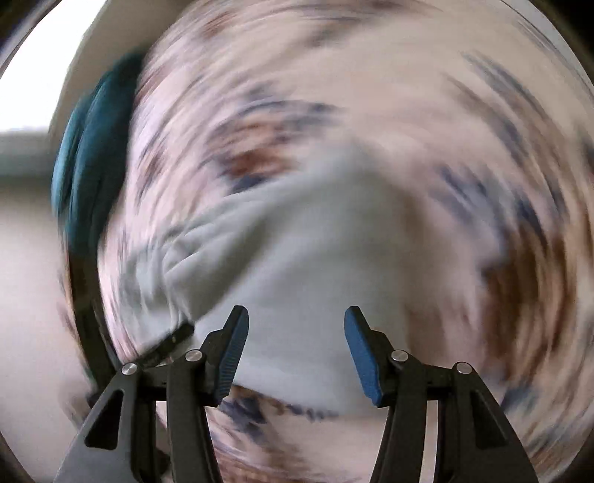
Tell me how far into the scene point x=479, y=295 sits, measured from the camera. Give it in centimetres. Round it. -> 13 centimetres.
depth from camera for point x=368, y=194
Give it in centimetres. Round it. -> 18 centimetres.
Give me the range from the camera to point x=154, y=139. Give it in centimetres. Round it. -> 38 centimetres.
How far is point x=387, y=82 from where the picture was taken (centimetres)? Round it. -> 16 centimetres.
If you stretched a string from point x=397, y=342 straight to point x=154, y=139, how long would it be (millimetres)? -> 541 millimetres.
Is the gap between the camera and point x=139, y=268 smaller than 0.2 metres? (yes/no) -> No.
